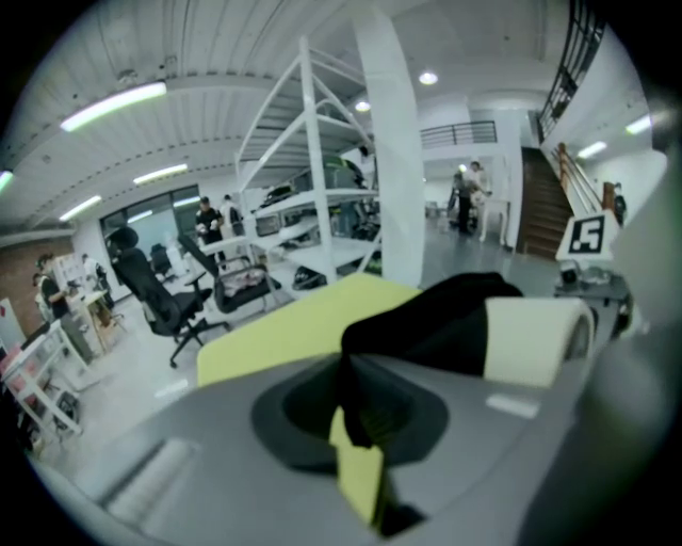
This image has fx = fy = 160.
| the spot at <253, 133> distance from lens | 120 centimetres |
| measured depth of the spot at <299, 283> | 153 centimetres |
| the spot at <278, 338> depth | 37 centimetres |
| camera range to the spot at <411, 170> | 84 centimetres |
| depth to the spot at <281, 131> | 133 centimetres |
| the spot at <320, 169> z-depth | 69 centimetres |
